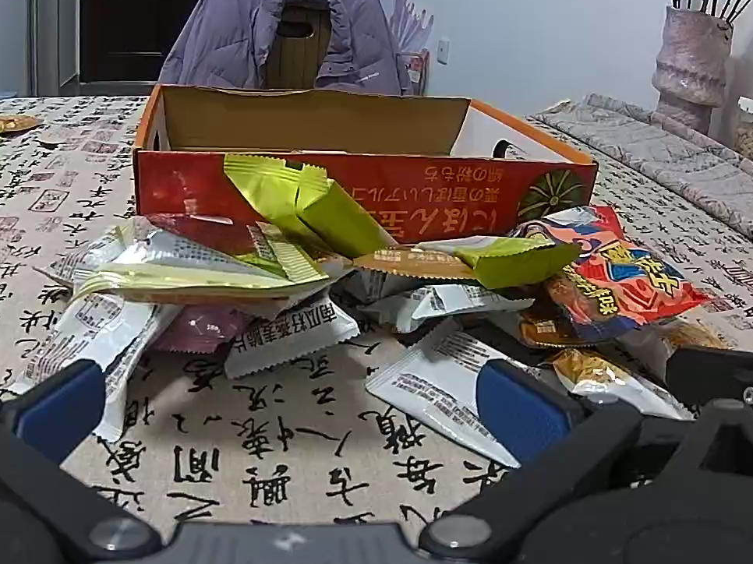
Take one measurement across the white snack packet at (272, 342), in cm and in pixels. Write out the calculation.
Physical size: about 6.0 cm
Edge pixels: (225, 362), (345, 312)
Size in the image = sqrt((345 - 225)^2 + (362 - 312)^2) = 130 px
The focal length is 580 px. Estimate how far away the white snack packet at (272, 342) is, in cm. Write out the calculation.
Distance = focal length * physical size / size in the image = 580 * 6.0 / 130 = 26.8 cm
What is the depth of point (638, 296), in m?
0.248
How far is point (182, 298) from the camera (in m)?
0.203
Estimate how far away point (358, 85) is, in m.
1.366
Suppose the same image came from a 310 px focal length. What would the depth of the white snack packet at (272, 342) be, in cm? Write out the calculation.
Distance = focal length * physical size / size in the image = 310 * 6.0 / 130 = 14.3 cm
